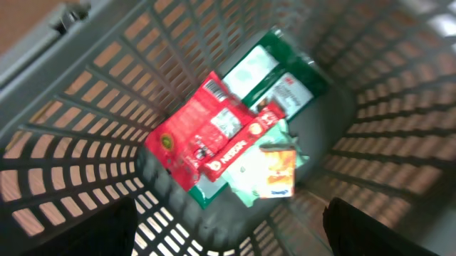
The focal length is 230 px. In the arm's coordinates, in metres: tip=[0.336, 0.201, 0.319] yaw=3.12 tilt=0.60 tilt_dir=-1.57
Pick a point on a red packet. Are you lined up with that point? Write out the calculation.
Red packet: at (271, 114)
Going straight down, the gripper lands at: (231, 175)
Gap right in the picture ≈ 0.064 m
Gap up in the picture ≈ 0.096 m
Picture right, in the arm's axes = (cos(yaw), sin(yaw)) = (cos(3.12), sin(3.12)) = (-1.000, 0.022)
Picture up, in the arm's axes = (-sin(yaw), cos(yaw)) = (-0.022, -1.000)
Move = gap right · picture right + gap up · picture up = 0.064 · (-1.000, 0.022) + 0.096 · (-0.022, -1.000) = (-0.066, -0.095) m
Goal = tip + move = (0.336, 0.201) + (-0.066, -0.095) = (0.270, 0.106) m
Length of the move = √((-0.066)² + (-0.095)²) = 0.116 m
Lined up (within 0.02 m)? 0.116 ≥ 0.02, so no
